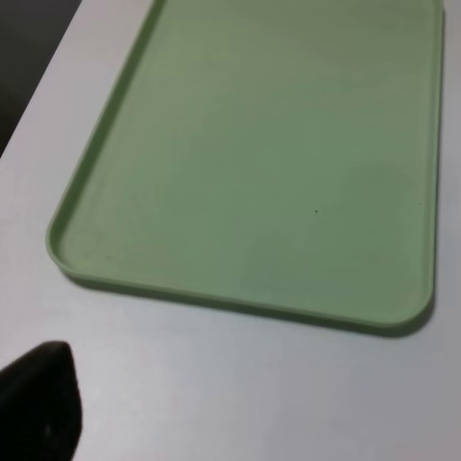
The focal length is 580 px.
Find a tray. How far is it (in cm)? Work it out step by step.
Position in the image: (255, 173)
Opposite edges: (83, 155), (436, 168)
Size in the image = sqrt((436 - 83)**2 + (168 - 155)**2) = 353 px
True size ~ 27.1 cm
Depth = focal length * true size / size in the image = 580 * 27.1 / 353 = 44.5 cm
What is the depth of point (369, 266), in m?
0.408
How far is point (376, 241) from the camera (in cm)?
41.9
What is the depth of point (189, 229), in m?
0.418
